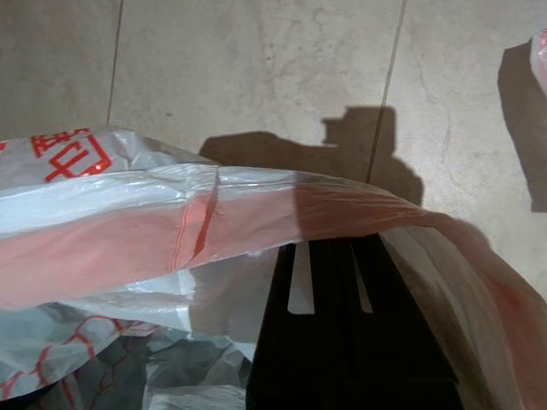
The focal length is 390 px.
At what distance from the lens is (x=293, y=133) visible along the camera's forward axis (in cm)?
40.8

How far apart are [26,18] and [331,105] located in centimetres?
38.8

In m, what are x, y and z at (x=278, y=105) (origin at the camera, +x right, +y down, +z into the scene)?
(0.006, -0.103, 0.410)

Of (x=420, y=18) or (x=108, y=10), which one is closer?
(x=420, y=18)

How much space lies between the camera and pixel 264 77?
16.16 inches

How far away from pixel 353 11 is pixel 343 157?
0.460 ft

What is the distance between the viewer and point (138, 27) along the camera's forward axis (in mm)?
446

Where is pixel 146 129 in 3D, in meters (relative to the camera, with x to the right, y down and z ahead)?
(-0.144, -0.087, 0.456)

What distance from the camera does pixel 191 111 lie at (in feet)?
1.436

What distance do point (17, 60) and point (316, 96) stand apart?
376 mm

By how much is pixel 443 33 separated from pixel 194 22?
0.839 ft

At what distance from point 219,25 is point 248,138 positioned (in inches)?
4.84

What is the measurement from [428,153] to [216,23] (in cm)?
25.9

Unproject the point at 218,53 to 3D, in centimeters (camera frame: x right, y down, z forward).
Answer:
(-5.8, -16.2, 42.2)

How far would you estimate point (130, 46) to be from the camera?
0.451 metres

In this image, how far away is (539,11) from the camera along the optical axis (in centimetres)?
32.9

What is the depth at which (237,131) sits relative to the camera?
42.5 centimetres

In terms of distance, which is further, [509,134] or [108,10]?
[108,10]

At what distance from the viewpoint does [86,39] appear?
46.6 centimetres

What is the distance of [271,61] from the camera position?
0.406 m

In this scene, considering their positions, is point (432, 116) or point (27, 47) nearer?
point (432, 116)
